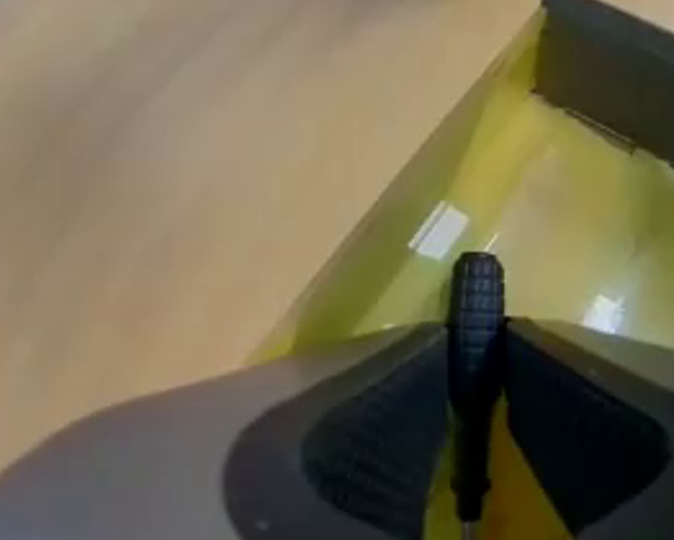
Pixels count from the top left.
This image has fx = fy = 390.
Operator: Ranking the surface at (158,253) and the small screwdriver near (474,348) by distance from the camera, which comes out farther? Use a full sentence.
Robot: Of the surface at (158,253) and the small screwdriver near (474,348), the more remote from the camera is the surface at (158,253).
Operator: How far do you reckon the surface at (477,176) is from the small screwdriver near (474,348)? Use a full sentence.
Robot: The direct distance between the surface at (477,176) and the small screwdriver near (474,348) works out to 5.9 centimetres.
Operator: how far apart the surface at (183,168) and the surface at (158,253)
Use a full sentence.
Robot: The estimated distance from the surface at (158,253) to the surface at (183,168) is 4.0 centimetres.
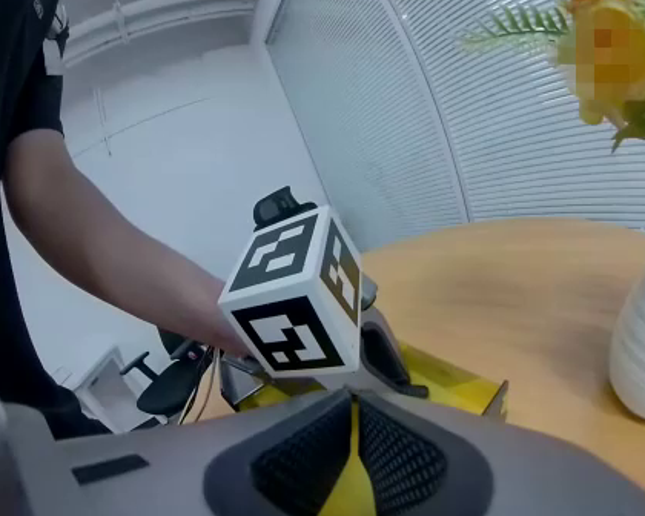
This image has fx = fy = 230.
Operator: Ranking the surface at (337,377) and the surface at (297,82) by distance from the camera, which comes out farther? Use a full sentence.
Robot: Of the surface at (337,377) and the surface at (297,82), the more remote from the camera is the surface at (297,82).
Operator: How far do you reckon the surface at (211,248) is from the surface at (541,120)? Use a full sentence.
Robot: The direct distance between the surface at (211,248) and the surface at (541,120) works out to 189.7 centimetres.
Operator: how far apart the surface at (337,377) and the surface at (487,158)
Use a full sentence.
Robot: The estimated distance from the surface at (487,158) to the surface at (337,377) is 84.9 centimetres.
